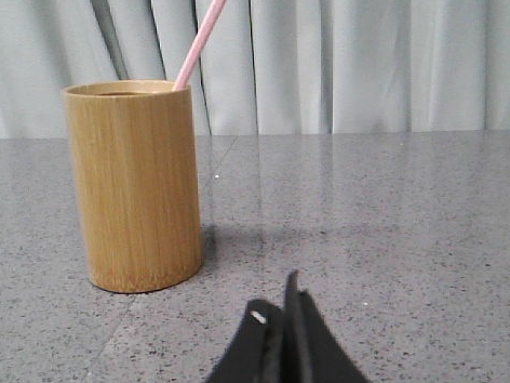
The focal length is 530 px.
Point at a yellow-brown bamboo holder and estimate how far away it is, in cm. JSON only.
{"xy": [131, 140], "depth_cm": 32.2}
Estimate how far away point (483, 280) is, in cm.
35.4
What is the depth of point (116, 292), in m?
0.356
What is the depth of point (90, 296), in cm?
35.3
